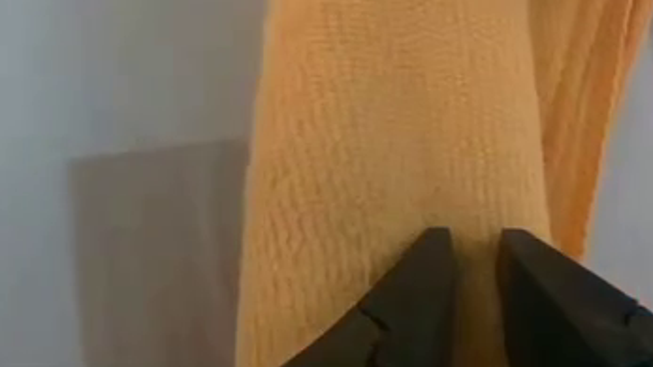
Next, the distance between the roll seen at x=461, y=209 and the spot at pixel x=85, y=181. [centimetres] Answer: 6.5cm.
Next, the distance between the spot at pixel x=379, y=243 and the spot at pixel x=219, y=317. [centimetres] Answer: 3.3cm.
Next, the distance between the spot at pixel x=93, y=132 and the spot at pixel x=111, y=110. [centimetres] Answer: 0.5cm.
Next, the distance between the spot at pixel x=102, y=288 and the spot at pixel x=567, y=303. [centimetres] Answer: 7.7cm.
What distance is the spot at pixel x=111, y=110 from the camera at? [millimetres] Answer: 115mm.
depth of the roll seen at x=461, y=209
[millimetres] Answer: 102mm.
